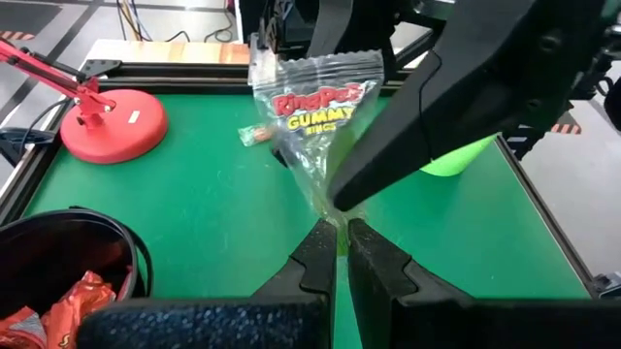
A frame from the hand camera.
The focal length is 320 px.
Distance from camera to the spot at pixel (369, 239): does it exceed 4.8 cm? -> yes
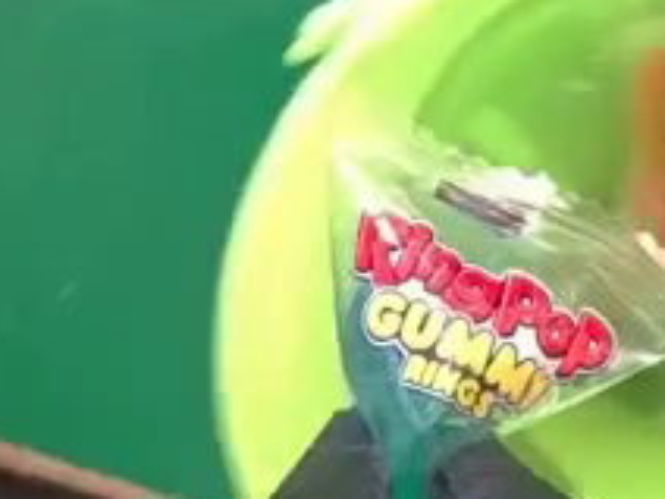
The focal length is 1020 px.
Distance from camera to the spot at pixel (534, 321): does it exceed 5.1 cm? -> yes
